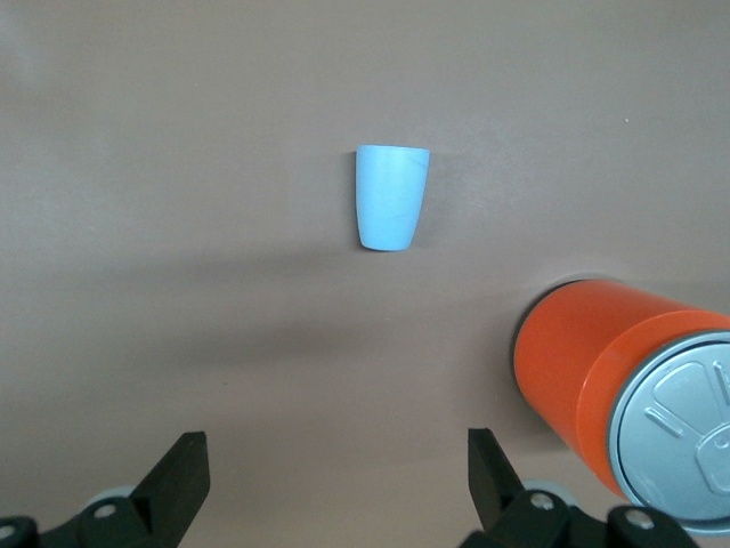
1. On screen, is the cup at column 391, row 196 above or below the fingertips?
Above.
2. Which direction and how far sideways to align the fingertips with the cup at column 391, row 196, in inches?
Right: 1.5 inches.
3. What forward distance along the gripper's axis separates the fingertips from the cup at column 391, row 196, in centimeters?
Approximately 29.5 centimeters.
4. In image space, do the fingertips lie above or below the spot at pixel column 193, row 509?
Above.
